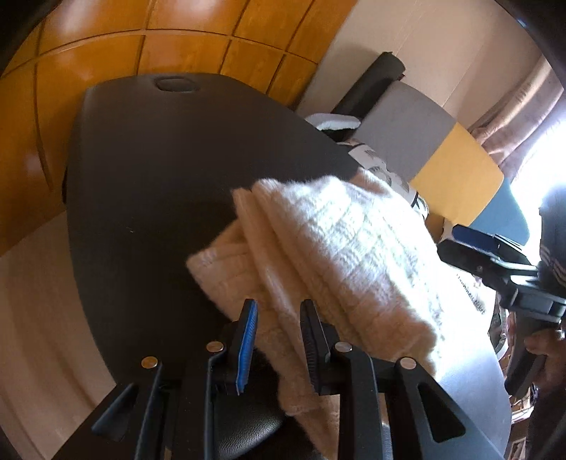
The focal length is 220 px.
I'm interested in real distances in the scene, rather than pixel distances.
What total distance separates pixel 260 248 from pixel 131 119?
1.113ft

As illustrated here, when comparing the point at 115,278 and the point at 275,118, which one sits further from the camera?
the point at 275,118

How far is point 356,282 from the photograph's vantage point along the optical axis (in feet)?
0.415

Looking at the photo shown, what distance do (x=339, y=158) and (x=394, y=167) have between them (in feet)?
2.247

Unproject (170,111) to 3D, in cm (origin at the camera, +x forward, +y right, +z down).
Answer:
(30.9, -20.1, -25.2)

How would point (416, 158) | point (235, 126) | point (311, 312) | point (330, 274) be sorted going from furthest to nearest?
point (416, 158) → point (235, 126) → point (330, 274) → point (311, 312)

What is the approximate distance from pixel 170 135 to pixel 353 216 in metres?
0.283

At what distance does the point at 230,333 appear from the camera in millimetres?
86

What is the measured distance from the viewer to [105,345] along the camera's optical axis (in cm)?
10.8

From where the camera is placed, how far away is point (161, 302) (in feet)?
0.475

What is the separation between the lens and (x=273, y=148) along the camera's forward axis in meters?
0.341

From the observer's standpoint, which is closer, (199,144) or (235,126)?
(199,144)

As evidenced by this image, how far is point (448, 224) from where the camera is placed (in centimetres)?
80.8

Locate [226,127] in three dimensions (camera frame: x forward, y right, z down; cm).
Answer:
(33.4, -9.2, -21.2)

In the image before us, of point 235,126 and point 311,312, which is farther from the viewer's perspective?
point 235,126

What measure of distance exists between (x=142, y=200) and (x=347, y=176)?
0.348 metres

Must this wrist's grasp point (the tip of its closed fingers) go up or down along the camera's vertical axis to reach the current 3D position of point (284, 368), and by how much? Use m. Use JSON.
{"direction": "down", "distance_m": 0.043}

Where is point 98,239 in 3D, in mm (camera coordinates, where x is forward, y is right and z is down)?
(146, -161, -8)

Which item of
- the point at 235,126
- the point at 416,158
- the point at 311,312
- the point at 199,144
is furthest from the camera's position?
the point at 416,158

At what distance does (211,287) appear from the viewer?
0.147 metres

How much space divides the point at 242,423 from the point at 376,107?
4.071ft

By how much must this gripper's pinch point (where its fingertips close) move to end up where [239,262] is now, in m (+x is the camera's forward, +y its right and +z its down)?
(0.023, -0.028, -0.025)

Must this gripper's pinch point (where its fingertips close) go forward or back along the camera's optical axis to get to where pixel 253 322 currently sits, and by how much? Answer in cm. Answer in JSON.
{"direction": "back", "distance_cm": 3.4}

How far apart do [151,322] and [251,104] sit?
1.702 ft

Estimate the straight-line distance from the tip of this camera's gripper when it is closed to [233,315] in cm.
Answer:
3.4

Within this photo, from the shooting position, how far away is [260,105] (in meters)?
0.477

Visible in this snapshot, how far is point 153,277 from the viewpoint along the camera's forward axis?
153mm
